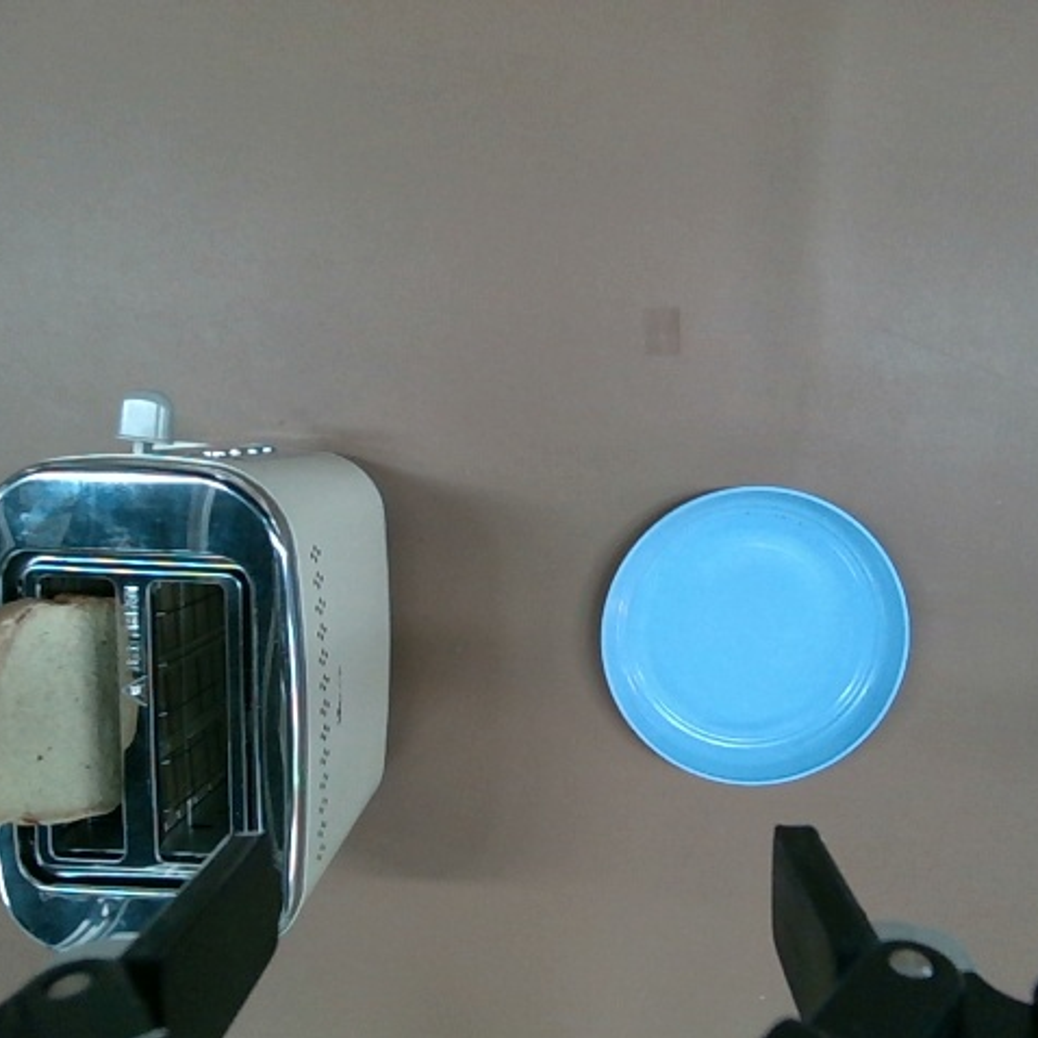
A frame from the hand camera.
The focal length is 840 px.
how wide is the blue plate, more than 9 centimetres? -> Yes
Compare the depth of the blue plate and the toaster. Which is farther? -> The blue plate
